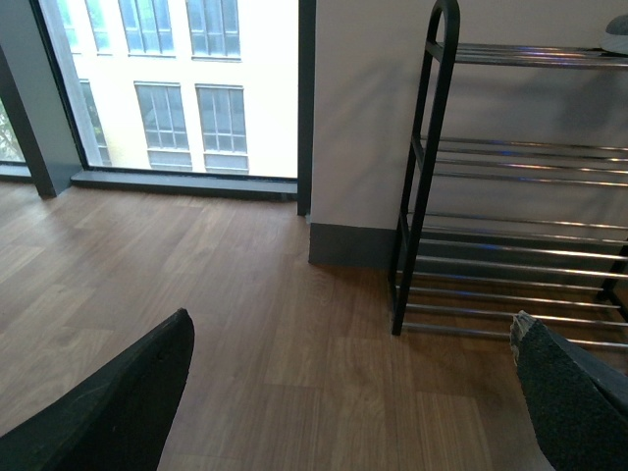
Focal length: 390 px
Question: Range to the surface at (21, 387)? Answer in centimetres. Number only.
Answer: 67.8

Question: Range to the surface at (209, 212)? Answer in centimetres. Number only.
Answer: 122.3

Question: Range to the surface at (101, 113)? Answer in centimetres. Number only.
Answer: 145.4

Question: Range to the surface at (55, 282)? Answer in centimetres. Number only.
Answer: 92.7

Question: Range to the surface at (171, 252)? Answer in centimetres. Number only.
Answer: 102.7

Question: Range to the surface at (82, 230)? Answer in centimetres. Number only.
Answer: 113.2

